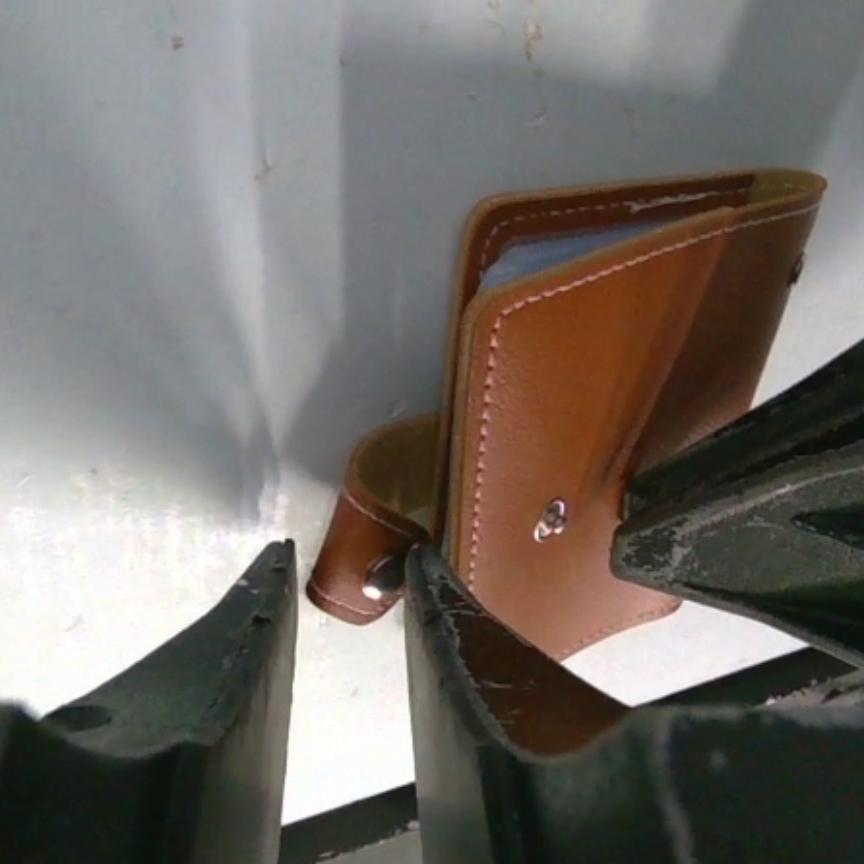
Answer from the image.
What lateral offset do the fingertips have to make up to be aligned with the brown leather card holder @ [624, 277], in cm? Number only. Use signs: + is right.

+4.3

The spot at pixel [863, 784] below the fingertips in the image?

yes

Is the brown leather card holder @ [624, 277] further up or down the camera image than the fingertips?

up

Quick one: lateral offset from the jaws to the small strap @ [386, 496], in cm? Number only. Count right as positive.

+0.6

